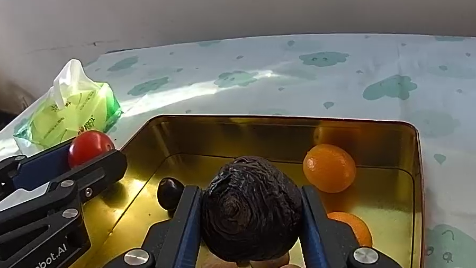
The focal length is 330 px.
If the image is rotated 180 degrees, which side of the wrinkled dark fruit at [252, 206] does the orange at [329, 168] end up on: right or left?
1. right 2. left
2

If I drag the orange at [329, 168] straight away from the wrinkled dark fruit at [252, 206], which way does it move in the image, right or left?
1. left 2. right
2

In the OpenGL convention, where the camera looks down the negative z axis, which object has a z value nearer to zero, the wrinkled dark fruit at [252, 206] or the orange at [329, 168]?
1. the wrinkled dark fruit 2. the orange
1

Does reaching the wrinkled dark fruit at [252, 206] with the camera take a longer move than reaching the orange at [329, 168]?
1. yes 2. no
2

